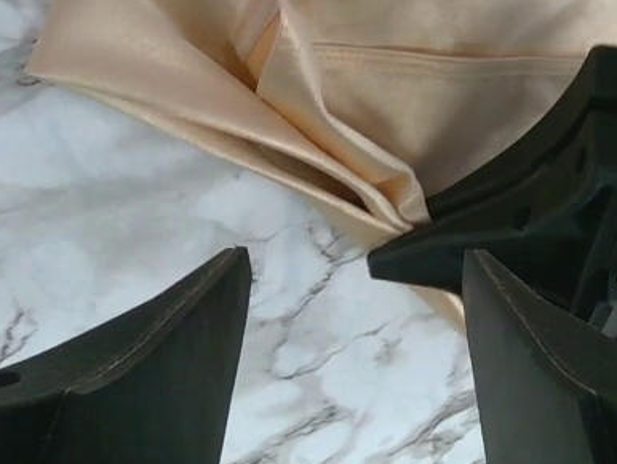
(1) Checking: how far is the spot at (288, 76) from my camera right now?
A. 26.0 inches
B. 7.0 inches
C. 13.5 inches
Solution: B
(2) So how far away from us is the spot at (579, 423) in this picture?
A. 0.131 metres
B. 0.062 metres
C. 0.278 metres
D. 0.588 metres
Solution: B
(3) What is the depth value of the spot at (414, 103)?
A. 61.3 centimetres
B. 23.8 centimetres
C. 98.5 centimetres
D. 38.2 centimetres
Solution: B
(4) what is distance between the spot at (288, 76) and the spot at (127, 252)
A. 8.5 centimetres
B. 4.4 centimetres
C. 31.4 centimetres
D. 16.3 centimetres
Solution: A
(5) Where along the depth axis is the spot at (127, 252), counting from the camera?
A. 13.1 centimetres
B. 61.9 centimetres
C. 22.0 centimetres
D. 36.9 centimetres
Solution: C
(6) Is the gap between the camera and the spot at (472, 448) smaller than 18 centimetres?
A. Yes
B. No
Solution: B
